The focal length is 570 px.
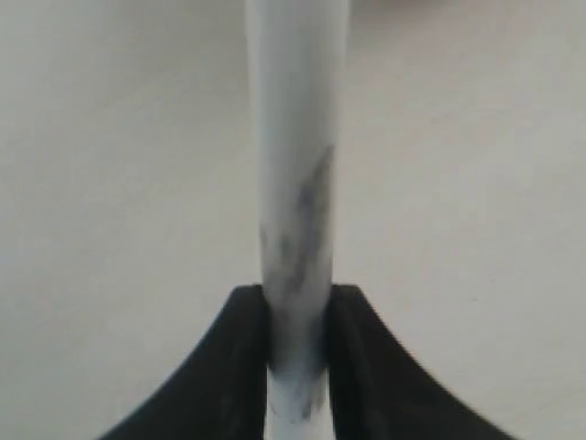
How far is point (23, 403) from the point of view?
34.9 cm

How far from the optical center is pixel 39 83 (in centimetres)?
28.6

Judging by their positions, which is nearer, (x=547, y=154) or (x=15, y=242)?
(x=547, y=154)

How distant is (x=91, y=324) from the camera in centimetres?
31.7

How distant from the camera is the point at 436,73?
0.224 metres

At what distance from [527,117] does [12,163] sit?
256mm

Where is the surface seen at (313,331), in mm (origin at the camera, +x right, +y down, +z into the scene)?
(4, 21, 110)

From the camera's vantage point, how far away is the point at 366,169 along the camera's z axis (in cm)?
24.5

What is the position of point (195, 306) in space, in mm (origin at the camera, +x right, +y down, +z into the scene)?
(-49, 43, 293)

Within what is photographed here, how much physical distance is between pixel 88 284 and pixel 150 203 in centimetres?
6.3

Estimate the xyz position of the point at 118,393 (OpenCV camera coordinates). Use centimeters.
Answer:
(-9.6, 9.5, 32.4)

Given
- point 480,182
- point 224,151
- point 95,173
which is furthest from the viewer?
point 95,173

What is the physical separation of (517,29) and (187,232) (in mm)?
172

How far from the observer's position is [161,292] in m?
0.297

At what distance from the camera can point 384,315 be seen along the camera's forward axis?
0.862 ft

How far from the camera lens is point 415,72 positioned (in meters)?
0.227

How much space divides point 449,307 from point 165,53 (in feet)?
0.561

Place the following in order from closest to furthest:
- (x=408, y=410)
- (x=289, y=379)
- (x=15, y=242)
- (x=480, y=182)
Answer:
(x=408, y=410) → (x=289, y=379) → (x=480, y=182) → (x=15, y=242)

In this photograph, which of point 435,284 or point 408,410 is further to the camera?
point 435,284

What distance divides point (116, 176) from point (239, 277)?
0.081m

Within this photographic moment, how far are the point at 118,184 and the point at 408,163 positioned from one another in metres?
0.146

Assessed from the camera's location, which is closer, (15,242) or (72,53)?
(72,53)

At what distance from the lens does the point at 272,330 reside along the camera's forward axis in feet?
0.365
